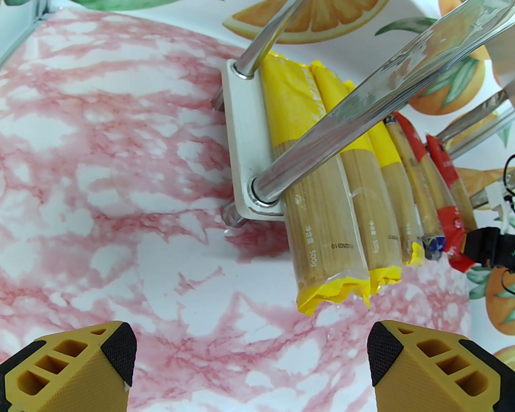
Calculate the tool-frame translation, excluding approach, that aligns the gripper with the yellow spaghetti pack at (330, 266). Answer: right: 0.066 m, then down: 0.041 m
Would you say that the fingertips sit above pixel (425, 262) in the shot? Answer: no
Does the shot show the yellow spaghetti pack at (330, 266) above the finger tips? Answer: yes
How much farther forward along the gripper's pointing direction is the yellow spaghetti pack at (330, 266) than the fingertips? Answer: 0.084 m
